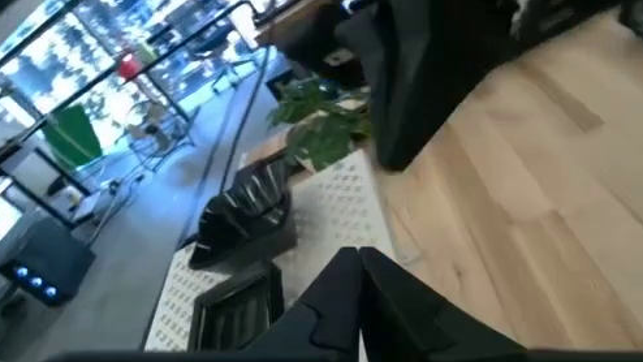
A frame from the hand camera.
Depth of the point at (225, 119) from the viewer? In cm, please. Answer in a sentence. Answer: The point at (225, 119) appears at a camera distance of 418.2 centimetres.
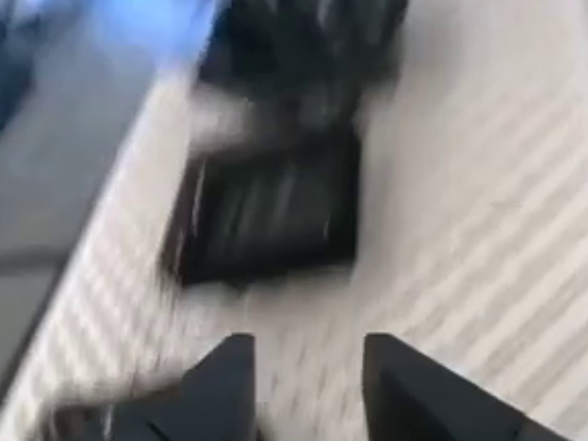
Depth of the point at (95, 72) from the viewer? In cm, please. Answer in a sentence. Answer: The point at (95, 72) appears at a camera distance of 317.9 centimetres.
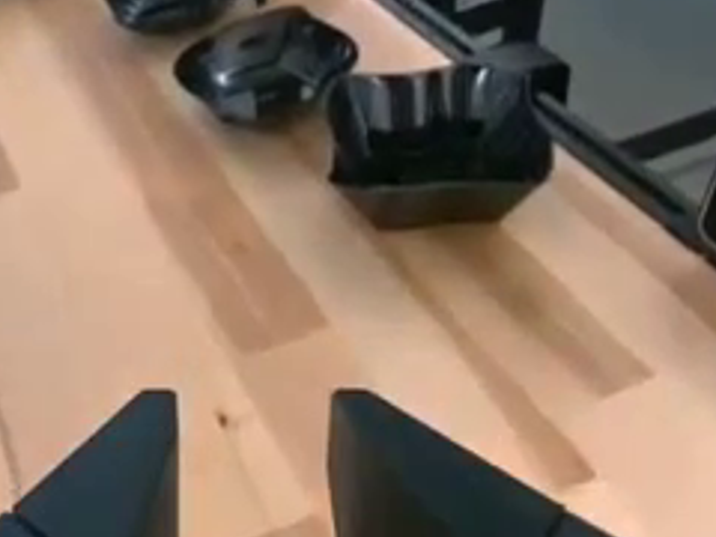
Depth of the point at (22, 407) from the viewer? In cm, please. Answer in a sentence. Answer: The point at (22, 407) appears at a camera distance of 34.8 centimetres.
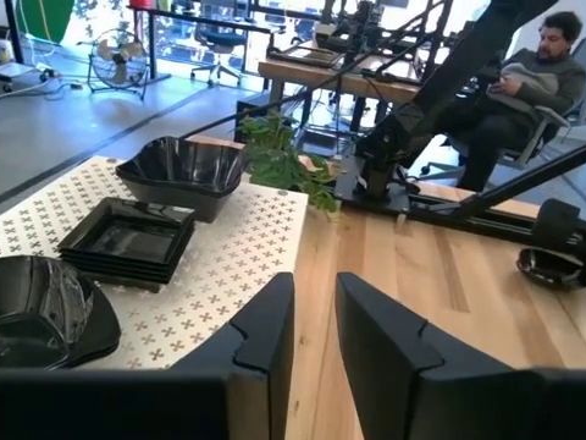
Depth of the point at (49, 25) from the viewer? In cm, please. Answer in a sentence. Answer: The point at (49, 25) appears at a camera distance of 377.0 centimetres.
